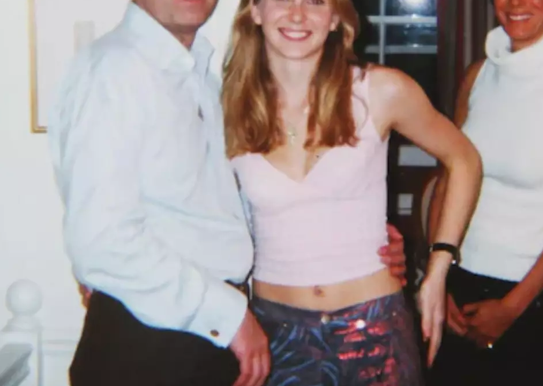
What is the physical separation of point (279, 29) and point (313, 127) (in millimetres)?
185

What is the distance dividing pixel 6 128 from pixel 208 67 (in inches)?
16.6

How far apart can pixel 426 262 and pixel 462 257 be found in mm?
90

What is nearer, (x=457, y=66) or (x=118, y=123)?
(x=118, y=123)

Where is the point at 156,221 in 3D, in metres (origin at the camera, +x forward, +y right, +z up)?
(1.34, -0.19, -0.05)

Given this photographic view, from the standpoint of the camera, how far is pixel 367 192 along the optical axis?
1.43 meters

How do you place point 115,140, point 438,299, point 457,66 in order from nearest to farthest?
point 115,140
point 438,299
point 457,66

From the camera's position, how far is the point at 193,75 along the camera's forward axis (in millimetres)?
1389

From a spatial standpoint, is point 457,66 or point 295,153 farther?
point 457,66

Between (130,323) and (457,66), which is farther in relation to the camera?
(457,66)

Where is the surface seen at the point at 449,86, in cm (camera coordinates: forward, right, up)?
(164, 36, 22)

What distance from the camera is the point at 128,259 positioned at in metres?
1.27

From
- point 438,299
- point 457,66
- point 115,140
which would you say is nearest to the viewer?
point 115,140

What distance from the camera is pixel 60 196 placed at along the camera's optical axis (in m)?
1.57

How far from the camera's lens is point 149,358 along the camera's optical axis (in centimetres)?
136

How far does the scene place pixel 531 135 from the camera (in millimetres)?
1561

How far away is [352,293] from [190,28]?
1.80ft

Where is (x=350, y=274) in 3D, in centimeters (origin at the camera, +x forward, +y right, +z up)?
(142, 14, -14)

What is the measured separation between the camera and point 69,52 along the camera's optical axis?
152 centimetres

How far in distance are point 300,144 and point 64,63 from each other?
0.49 meters

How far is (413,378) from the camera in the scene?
1.44 metres

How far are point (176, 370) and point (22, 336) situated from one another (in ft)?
1.25

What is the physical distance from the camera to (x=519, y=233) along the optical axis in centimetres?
159
